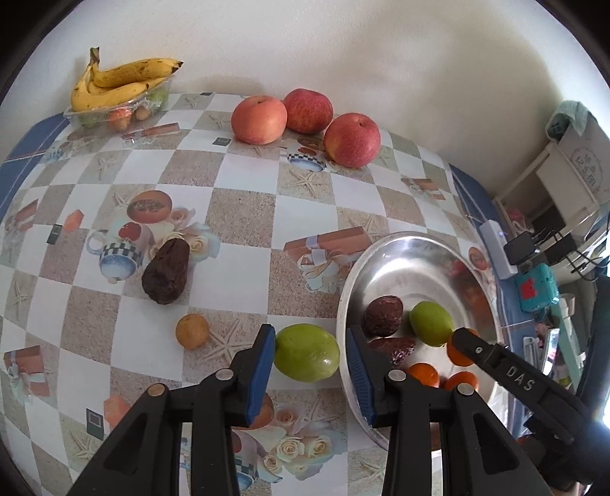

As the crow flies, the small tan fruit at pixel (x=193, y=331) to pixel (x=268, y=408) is 8.3 cm.
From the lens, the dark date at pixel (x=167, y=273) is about 15.1 cm away.
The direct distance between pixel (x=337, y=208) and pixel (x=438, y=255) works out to 13.5 cm.
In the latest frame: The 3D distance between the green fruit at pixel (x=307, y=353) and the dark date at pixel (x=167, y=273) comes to 11.8 cm.
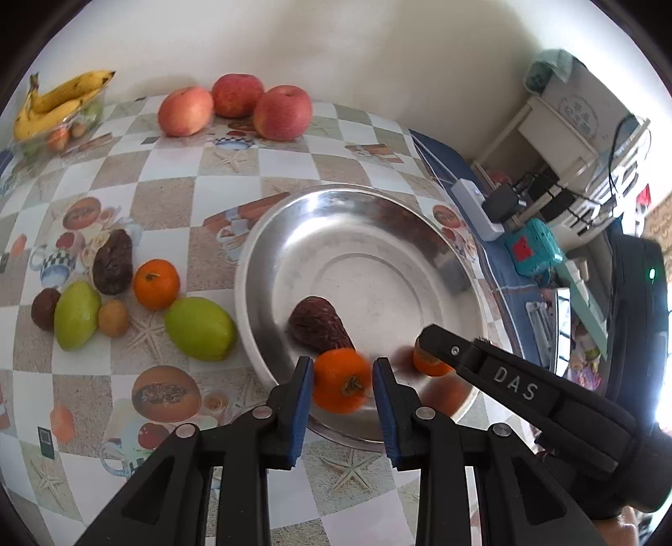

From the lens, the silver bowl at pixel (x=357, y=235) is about 26.1 cm away.
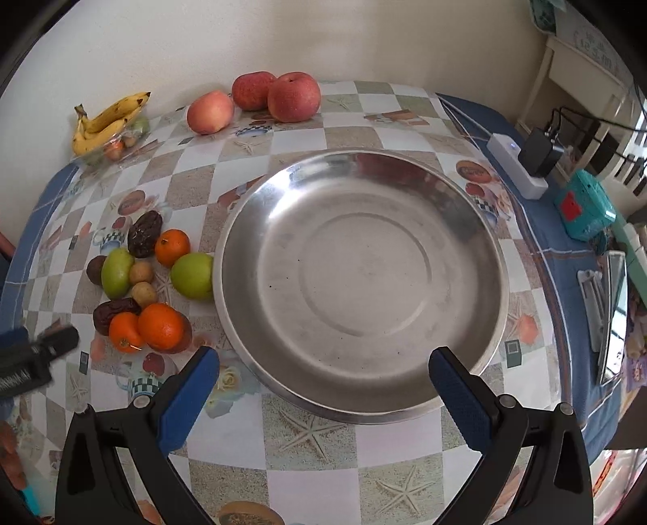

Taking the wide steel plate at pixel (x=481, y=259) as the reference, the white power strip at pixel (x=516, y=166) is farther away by 6.1 cm.
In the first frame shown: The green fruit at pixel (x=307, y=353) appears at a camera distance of 11.0 cm.
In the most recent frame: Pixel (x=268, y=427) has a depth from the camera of 15.7 cm.
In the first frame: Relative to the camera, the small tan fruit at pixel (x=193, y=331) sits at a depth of 14.9 cm.
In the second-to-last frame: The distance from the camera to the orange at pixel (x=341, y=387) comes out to 12.5 cm.
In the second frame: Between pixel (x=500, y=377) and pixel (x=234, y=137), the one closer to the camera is pixel (x=500, y=377).
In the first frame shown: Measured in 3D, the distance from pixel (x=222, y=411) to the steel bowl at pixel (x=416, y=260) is 25.3 cm.
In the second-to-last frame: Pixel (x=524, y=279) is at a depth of 39.2 cm.
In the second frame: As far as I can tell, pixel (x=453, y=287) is 26.7 cm from the camera.
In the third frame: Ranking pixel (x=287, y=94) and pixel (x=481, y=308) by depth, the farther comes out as pixel (x=287, y=94).
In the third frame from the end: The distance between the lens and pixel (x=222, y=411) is 6.0 cm.
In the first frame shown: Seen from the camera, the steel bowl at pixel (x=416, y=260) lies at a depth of 25.4 cm.
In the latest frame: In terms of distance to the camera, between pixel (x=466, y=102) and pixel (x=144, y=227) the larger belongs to pixel (x=466, y=102).
